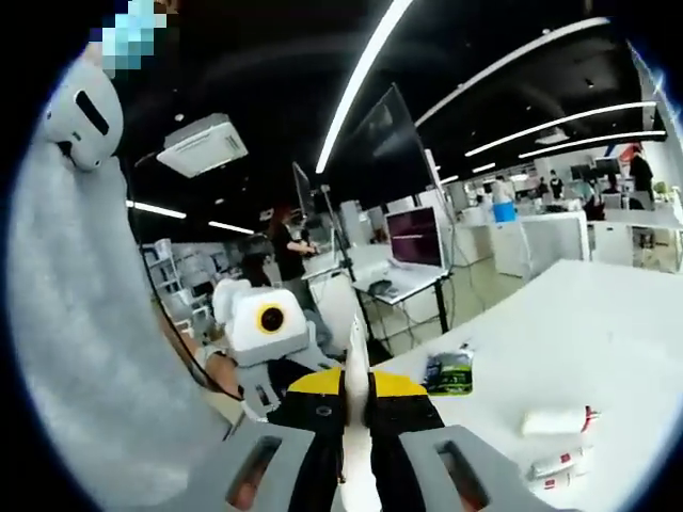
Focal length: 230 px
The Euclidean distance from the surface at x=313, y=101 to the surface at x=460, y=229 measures 2.94 m.
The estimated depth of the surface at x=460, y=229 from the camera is 3.44 m.
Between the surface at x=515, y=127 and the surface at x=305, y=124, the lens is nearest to the surface at x=305, y=124.
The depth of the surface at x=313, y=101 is 2.17 m.
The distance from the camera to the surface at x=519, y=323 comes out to 0.51 m.
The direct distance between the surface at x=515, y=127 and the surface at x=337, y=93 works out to 3.80 m.
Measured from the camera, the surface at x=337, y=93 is 2.11 m away.
